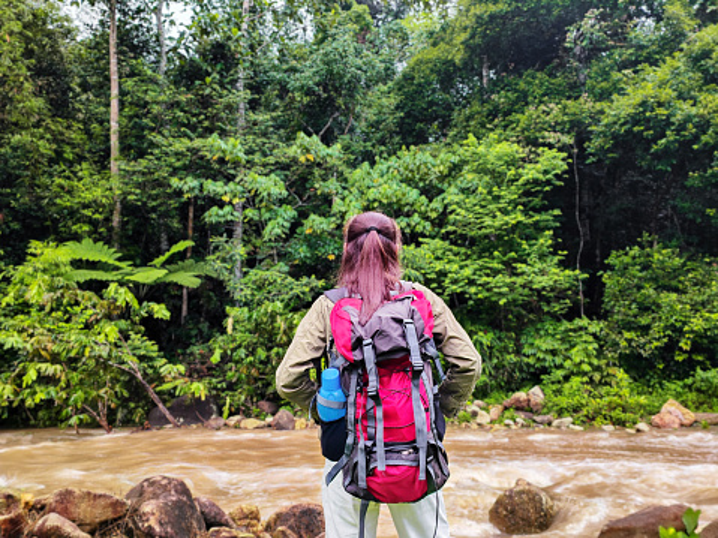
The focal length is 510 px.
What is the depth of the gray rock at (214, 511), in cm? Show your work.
Opposite edges: (194, 498), (234, 526)
Real size ≈ 34.2 cm
Apparent size = √((234 − 194)² + (526 − 498)²) = 49 px
Distance = focal length × real size / apparent size = 510 × 34.2 / 49 = 356.0 cm
